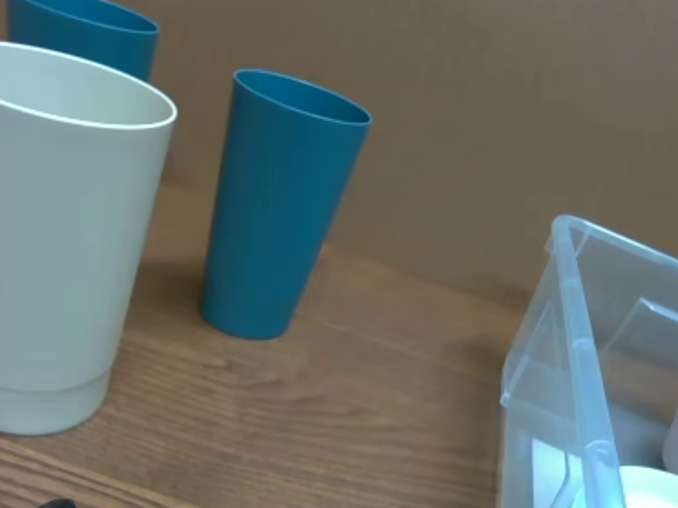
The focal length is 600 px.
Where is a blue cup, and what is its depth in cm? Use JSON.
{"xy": [298, 127], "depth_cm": 33.7}
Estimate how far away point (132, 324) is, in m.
0.391
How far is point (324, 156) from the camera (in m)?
0.351
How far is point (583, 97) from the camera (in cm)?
52.7
